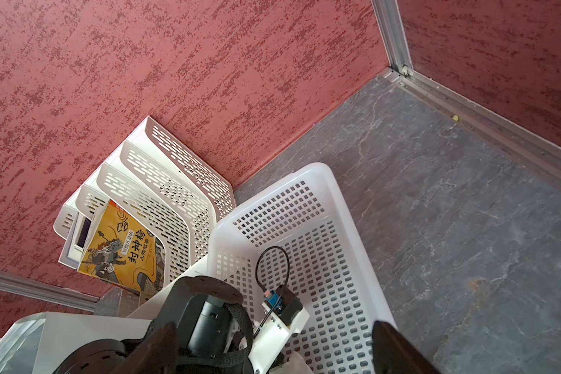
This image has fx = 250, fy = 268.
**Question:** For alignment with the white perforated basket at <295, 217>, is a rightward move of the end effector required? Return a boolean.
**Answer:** True

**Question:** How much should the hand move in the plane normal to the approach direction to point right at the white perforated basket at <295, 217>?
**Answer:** 46 millimetres right; 160 millimetres down

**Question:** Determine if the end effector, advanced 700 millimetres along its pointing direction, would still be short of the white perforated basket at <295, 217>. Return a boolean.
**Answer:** False

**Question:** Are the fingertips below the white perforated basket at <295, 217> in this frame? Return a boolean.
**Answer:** True

